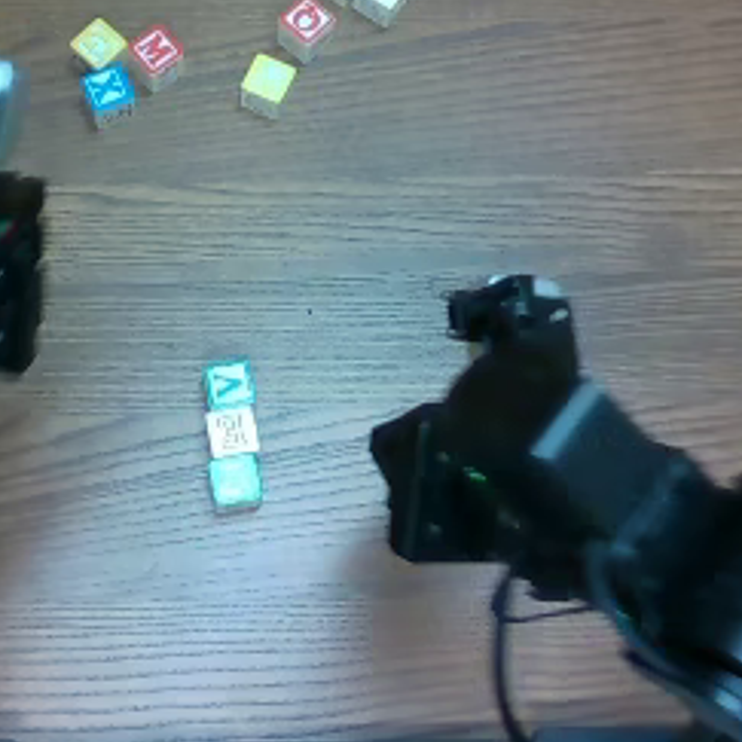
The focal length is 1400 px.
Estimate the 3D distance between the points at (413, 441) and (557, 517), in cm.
10.4
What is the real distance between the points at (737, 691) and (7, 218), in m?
0.320
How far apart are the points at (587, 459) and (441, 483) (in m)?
0.134
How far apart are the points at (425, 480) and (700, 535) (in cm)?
12.9
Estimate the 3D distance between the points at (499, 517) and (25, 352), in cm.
21.2
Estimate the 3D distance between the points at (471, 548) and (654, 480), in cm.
13.8
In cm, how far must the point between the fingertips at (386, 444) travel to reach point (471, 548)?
10.4
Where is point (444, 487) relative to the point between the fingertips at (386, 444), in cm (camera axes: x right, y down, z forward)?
1.0, 0.2, -10.4
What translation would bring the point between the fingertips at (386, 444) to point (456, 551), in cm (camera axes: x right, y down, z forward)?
1.7, 3.2, -9.8
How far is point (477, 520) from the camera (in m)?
0.606
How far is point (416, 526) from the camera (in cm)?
61.5
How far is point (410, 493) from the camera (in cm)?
61.3
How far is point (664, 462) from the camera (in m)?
0.507
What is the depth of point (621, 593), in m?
0.530
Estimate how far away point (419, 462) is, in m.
0.613
